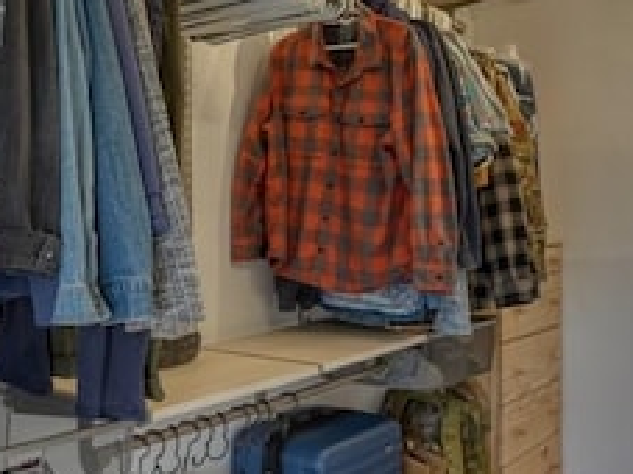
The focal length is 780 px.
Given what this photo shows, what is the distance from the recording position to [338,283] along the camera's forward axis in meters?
2.06

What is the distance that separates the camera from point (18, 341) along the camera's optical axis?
3.70 ft

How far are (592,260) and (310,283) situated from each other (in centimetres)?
180

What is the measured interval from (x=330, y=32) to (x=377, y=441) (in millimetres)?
1159

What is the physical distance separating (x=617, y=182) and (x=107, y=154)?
2.88 metres

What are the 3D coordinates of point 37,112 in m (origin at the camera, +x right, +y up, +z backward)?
(-0.33, 0.15, -0.89)

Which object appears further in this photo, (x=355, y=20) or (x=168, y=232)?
(x=355, y=20)

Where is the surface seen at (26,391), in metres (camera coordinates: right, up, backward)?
(-0.47, -0.25, -1.20)

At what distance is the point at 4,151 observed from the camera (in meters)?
0.86

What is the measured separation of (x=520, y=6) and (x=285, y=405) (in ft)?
7.05

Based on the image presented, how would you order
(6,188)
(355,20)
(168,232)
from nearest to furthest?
(6,188)
(168,232)
(355,20)

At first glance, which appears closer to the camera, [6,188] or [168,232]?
[6,188]

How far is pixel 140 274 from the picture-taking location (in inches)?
37.5

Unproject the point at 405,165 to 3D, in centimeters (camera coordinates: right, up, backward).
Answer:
(20, 17, -200)

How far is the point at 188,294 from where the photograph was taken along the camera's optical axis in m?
1.05

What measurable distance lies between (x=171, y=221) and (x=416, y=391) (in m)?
1.89

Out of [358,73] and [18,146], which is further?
[358,73]

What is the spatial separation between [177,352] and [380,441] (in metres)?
0.82

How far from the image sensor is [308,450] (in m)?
2.15

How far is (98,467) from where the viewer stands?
1256mm

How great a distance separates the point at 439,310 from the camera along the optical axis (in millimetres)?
2138

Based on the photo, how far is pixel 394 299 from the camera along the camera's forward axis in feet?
7.28

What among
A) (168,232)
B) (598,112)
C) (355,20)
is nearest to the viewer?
(168,232)
